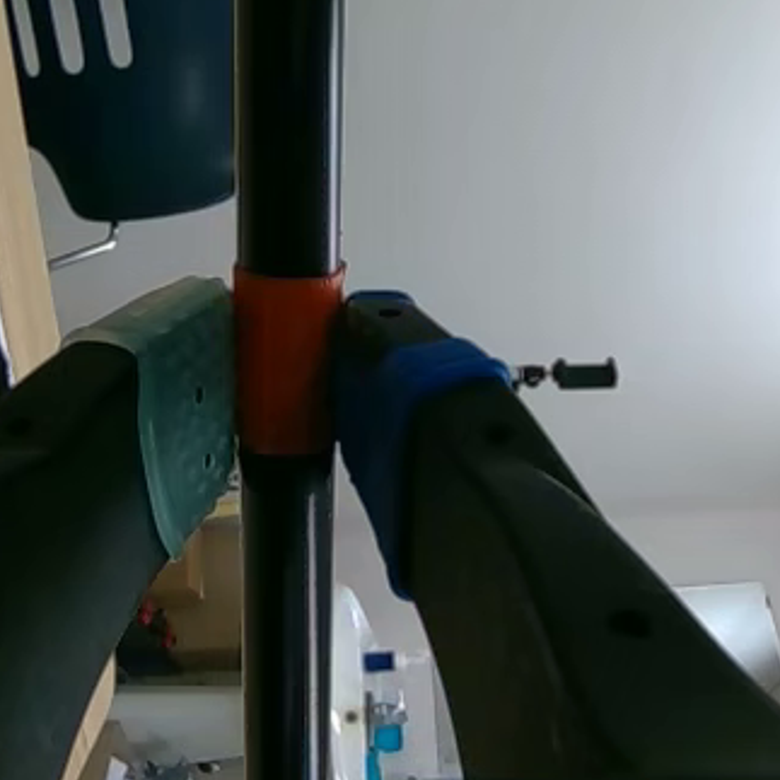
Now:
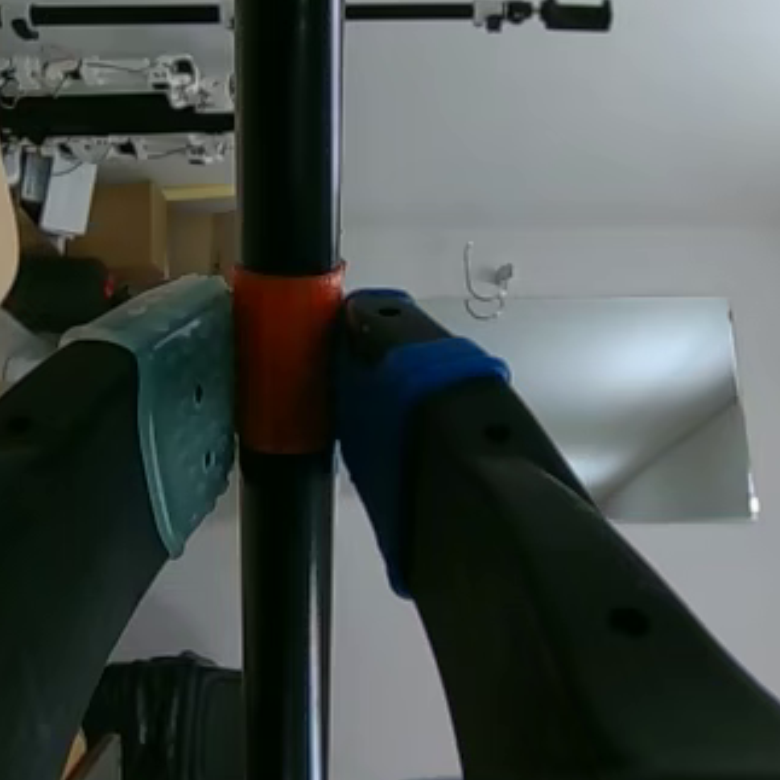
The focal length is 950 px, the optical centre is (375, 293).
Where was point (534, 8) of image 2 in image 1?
[547, 371]
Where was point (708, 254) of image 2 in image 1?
[735, 538]
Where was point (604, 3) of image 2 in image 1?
[609, 362]
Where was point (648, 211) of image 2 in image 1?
[669, 499]
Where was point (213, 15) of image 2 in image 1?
hidden
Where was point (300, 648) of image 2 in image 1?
on the gripper
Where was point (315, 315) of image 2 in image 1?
on the gripper
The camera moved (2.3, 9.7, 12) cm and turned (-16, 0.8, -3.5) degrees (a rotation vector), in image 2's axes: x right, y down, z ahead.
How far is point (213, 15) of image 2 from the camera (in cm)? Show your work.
Same point in image 1: hidden, so can't triangulate
Depth by eye ≈ 107.9 cm
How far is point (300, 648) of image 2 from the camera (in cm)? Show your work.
Same point in image 1: it moves with the camera, so can't triangulate
Depth by eye ≈ 12.7 cm
